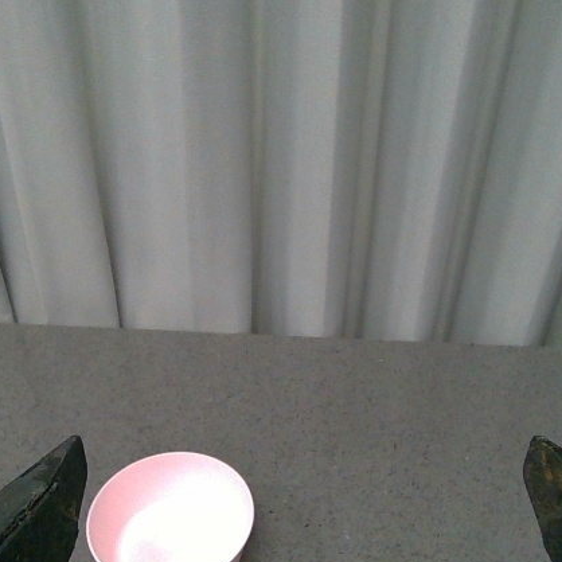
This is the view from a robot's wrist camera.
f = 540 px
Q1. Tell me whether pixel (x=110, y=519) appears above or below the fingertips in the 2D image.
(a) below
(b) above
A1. (a) below

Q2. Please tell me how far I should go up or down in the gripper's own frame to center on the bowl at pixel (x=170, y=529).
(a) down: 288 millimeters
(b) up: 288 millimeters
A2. (a) down: 288 millimeters

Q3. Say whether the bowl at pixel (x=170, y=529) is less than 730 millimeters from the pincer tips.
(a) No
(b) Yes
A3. (b) Yes

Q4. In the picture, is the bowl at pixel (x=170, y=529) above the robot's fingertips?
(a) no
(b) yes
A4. (a) no

